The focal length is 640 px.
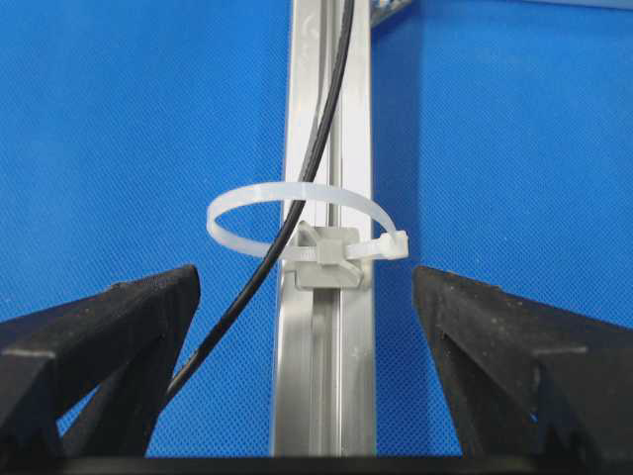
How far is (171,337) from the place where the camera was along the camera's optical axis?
140 millimetres

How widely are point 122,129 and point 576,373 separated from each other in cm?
19.7

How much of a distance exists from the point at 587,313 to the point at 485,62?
11.1cm

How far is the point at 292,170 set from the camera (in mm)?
207

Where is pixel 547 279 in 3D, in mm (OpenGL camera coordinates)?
(84, -12, -231)

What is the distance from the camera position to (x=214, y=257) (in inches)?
8.78

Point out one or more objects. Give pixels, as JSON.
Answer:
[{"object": "wire", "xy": [321, 128]}]

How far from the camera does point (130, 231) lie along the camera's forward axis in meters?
0.224

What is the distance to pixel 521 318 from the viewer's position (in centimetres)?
10.8

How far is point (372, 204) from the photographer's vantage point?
0.158 meters

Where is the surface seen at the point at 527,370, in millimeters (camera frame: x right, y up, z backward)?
(32, -19, -96)

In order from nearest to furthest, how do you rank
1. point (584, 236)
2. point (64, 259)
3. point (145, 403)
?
1. point (145, 403)
2. point (64, 259)
3. point (584, 236)

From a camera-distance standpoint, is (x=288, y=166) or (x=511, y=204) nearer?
(x=288, y=166)

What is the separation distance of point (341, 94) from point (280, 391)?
104 millimetres

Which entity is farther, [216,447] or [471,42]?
[471,42]

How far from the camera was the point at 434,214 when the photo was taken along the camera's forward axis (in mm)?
237

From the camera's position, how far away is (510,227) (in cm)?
23.8

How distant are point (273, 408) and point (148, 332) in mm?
65
